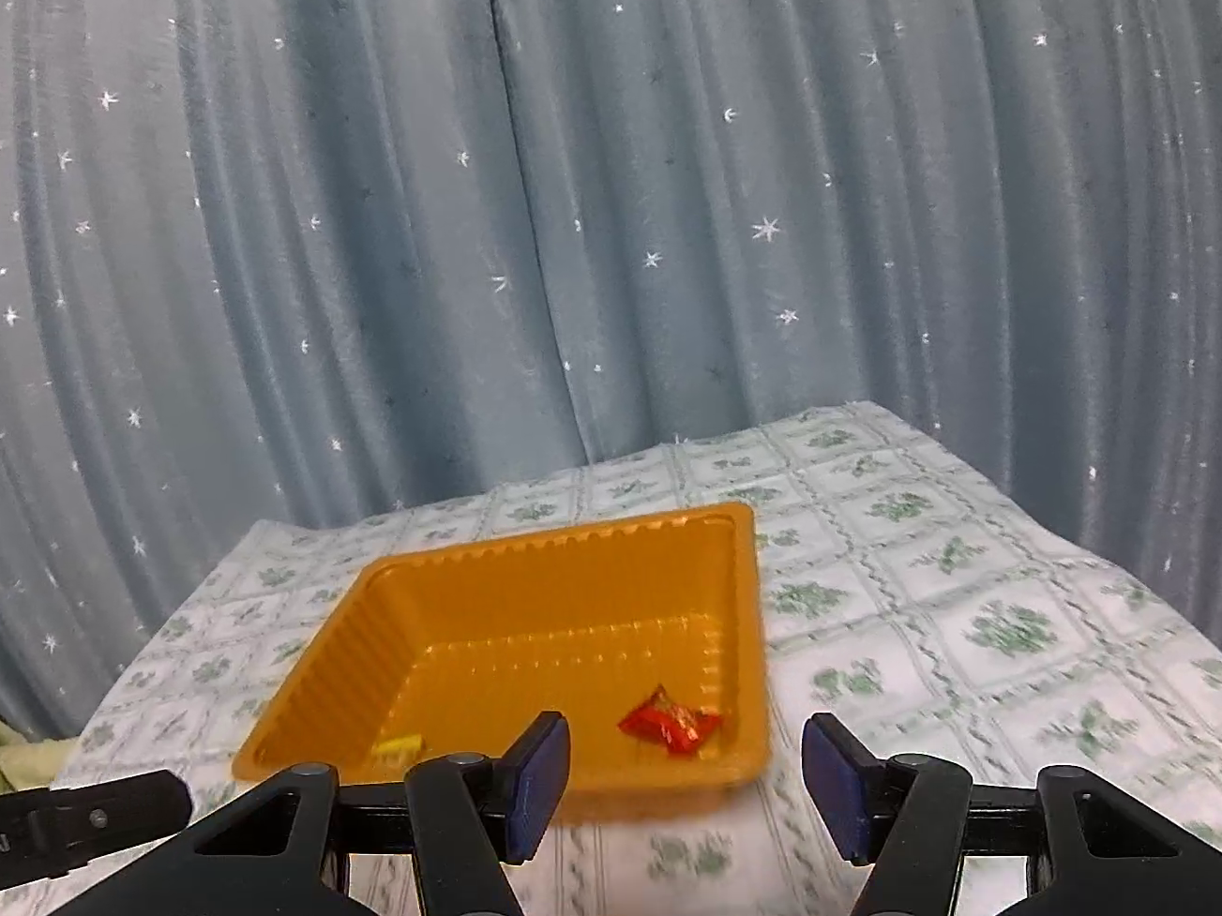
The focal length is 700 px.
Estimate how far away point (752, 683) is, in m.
0.29
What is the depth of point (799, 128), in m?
0.64
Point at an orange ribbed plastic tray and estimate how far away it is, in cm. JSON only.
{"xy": [445, 649], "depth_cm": 47.1}
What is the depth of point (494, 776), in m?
0.10
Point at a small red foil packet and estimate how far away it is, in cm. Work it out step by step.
Position in the image: (664, 721)
Opposite edges: (637, 706), (704, 741)
Apparent size = sqrt((704 - 637)**2 + (741 - 706)**2) = 76 px
Physical size ~ 3.9 cm
Depth = focal length * physical size / apparent size = 700 * 3.9 / 76 = 35.9 cm
